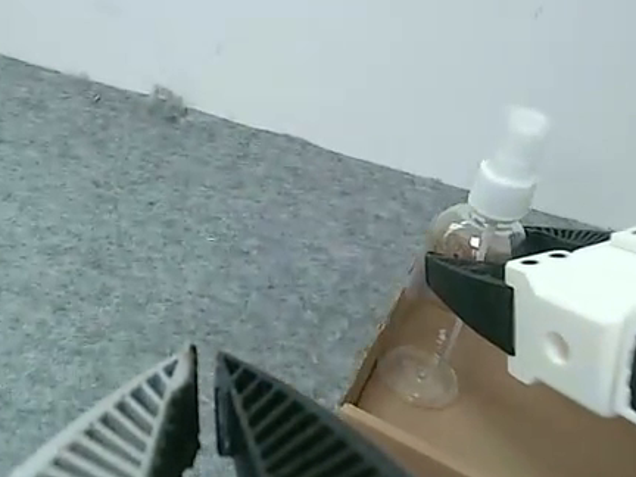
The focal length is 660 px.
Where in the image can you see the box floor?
[538, 443]

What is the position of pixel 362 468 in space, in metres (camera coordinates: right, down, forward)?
(0.006, 0.033, 0.095)

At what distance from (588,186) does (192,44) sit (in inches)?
13.14

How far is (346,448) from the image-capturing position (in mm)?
100

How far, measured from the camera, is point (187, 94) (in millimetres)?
568

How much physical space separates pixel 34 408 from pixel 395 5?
362 mm

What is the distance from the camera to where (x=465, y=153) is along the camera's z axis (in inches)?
21.28

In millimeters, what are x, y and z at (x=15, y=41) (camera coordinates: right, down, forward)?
(-269, -175, 580)

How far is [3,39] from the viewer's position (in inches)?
22.87

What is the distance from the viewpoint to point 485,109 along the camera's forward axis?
517 millimetres

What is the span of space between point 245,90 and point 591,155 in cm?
27.5

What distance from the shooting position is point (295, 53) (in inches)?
20.56

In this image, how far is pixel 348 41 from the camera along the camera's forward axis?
507 mm

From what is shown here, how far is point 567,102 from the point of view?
503mm
